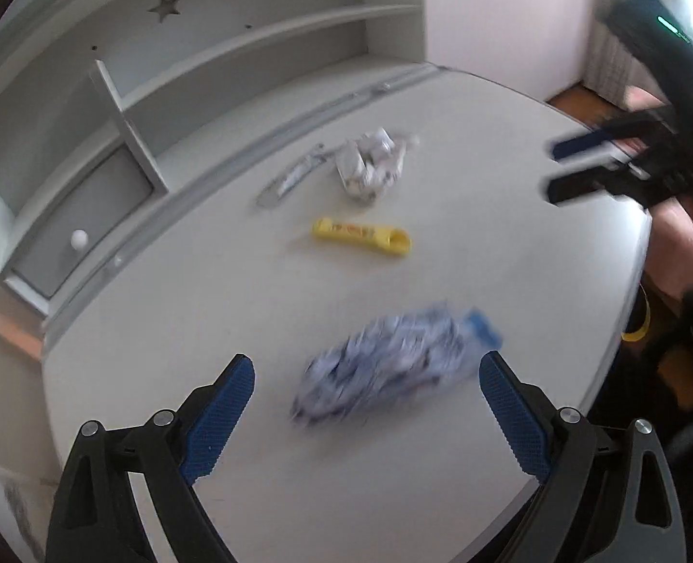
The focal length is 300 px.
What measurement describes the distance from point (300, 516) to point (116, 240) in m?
0.360

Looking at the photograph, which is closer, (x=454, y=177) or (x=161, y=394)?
(x=161, y=394)

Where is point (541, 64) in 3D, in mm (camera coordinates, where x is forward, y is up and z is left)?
(1093, 1271, -1118)

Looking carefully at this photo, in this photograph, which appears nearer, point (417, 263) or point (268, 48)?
point (417, 263)

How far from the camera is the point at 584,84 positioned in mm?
1733

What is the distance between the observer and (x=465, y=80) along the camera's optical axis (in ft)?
1.296

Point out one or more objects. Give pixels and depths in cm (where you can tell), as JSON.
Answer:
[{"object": "crumpled blue-and-white wrapper", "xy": [392, 365], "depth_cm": 15.3}, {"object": "yellow tube-shaped wrapper", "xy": [360, 235], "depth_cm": 23.6}, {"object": "flat silver strip wrapper", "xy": [290, 179], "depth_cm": 29.3}, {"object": "white desk", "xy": [266, 309], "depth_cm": 21.6}, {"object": "crumpled white-and-clear wrapper", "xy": [375, 162]}]

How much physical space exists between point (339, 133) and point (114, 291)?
0.318 m

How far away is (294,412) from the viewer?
17.3 centimetres

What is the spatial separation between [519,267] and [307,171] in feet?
0.738

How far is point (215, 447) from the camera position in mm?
75

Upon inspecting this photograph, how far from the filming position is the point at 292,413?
0.571 feet

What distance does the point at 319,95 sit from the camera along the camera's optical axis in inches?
15.82

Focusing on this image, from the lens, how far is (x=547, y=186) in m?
0.162

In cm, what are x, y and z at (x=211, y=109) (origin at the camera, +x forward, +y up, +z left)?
(39.2, 27.9, 22.5)

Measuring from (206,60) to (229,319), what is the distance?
33.2 cm

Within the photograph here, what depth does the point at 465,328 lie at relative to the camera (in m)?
0.167
